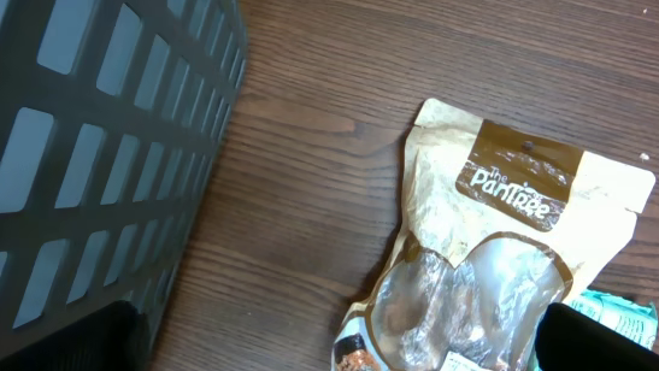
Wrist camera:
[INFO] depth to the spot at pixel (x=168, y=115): 18.0 centimeters
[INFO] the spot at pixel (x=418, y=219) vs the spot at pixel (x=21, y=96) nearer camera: the spot at pixel (x=21, y=96)
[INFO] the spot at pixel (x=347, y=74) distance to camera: 30.4 centimeters
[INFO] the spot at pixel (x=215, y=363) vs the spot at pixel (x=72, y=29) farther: the spot at pixel (x=215, y=363)
